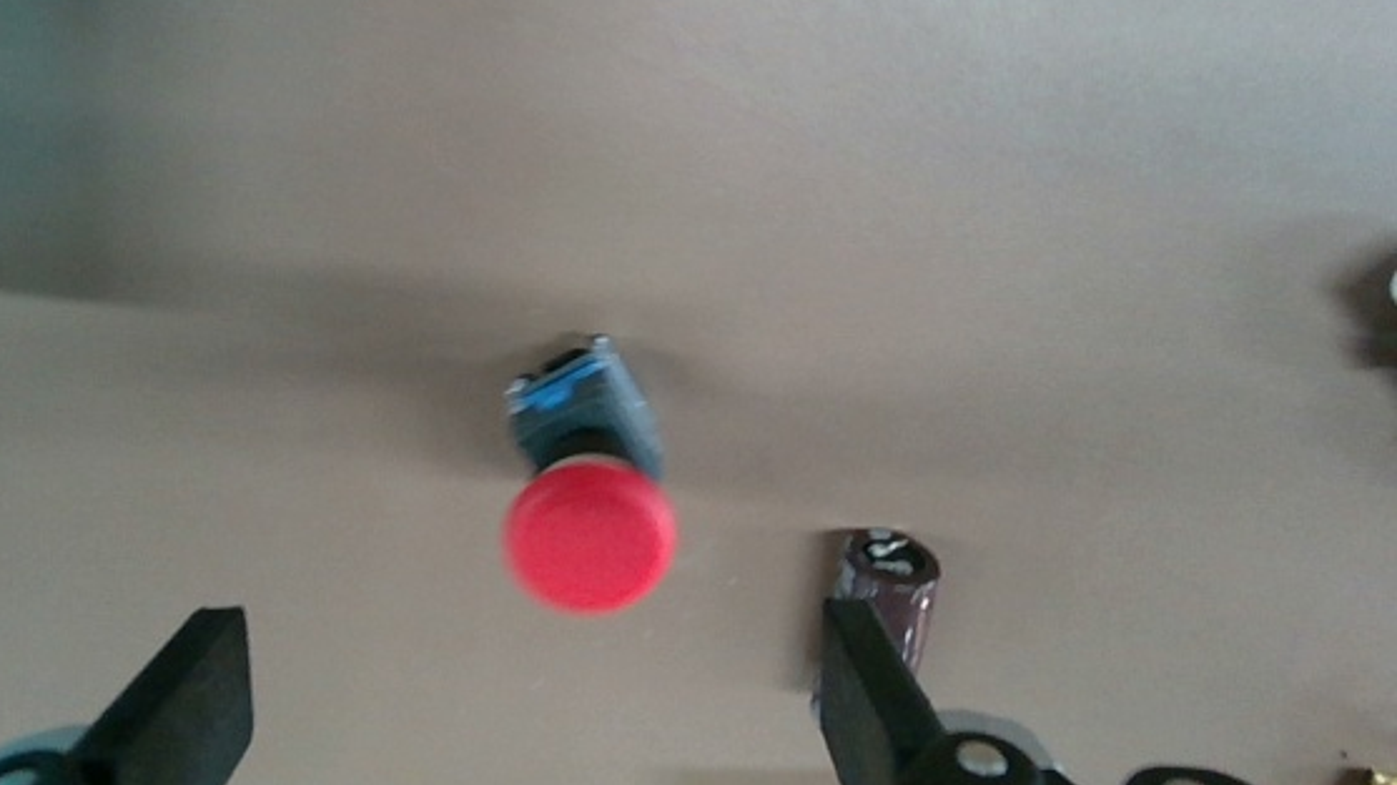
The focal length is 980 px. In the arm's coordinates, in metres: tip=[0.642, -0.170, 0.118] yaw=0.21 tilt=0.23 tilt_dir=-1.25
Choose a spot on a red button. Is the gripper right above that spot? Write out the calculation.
Red button: at (590, 530)
Spot straight below the gripper: (552, 394)
Offset right in the image ≈ 0.009 m
Offset up in the image ≈ -0.016 m
Image right, in the arm's axes = (cos(yaw), sin(yaw)) = (cos(0.21), sin(0.21)) = (0.978, 0.208)
Image up, in the arm's axes = (-sin(yaw), cos(yaw)) = (-0.208, 0.978)
Move = offset right · image right + offset up · image up = 0.009 · (0.978, 0.208) + (-0.016) · (-0.208, 0.978) = (0.012, -0.014) m
Goal = tip + move = (0.642, -0.170) + (0.012, -0.014) = (0.654, -0.184) m
Distance to move = √(0.012² + (-0.014)²) = 0.018 m
Lined up (within 0.02 m)? 0.018 < 0.02, so yes
